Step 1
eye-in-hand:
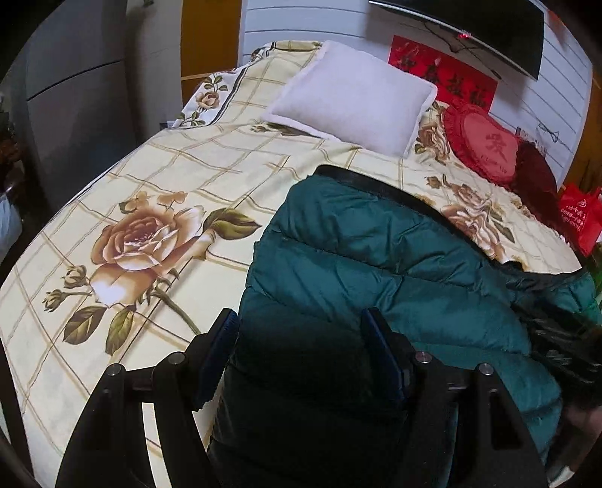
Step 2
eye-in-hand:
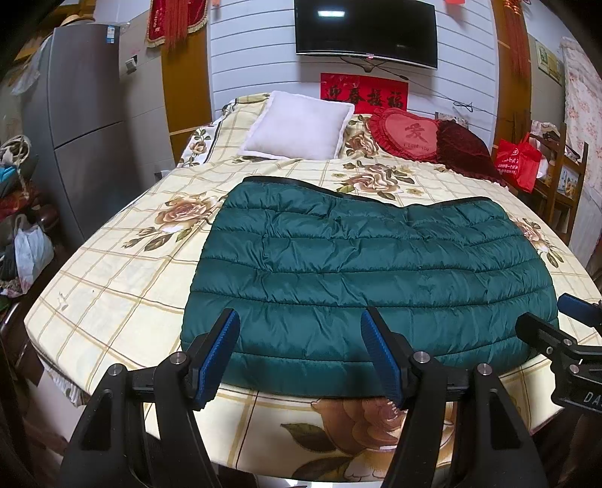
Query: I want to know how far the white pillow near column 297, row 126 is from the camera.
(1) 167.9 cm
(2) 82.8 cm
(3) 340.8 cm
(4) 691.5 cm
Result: 2
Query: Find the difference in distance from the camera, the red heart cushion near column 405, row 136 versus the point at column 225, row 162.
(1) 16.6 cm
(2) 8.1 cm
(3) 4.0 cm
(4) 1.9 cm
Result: 1
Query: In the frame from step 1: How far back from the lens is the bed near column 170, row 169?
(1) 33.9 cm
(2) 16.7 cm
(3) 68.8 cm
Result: 1
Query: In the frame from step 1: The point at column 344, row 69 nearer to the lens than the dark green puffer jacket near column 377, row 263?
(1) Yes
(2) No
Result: 2
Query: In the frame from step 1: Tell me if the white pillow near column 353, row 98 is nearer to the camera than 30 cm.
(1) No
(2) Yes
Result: 1
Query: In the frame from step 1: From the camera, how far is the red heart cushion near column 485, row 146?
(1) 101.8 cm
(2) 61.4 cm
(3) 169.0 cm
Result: 2
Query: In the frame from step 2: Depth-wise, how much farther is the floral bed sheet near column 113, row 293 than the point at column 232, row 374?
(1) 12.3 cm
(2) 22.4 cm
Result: 1
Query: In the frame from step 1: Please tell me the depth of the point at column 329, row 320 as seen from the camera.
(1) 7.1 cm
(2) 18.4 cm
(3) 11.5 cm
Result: 3
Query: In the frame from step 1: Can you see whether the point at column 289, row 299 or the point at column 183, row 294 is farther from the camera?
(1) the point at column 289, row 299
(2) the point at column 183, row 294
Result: 2
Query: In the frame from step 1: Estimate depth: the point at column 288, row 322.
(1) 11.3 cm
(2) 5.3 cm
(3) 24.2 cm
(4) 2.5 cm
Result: 1
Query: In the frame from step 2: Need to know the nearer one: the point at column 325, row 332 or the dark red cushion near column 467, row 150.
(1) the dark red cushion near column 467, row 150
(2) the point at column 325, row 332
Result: 2
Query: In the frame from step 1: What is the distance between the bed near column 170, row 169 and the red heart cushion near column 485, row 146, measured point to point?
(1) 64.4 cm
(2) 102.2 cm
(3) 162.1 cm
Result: 2
